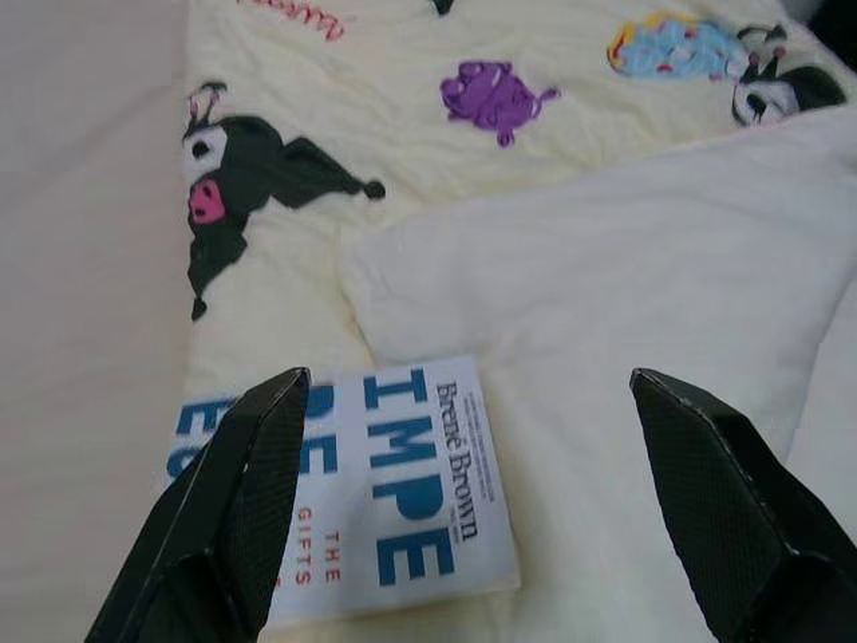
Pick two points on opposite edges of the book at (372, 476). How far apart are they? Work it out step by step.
Real span ≈ 13.8 cm
Endpoints: (356, 376), (395, 607)
Apparent span = √((395 − 356)² + (607 − 376)²) = 234 px
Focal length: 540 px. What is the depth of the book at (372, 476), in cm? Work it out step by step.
Depth = focal length × real span ÷ apparent span = 540 × 13.8 ÷ 234 = 31.8 cm
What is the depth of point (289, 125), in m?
0.48
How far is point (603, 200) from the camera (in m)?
0.40
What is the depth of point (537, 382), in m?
0.34
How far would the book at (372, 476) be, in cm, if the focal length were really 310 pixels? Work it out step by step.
Depth = focal length × real span ÷ apparent span = 310 × 13.8 ÷ 234 = 18.3 cm
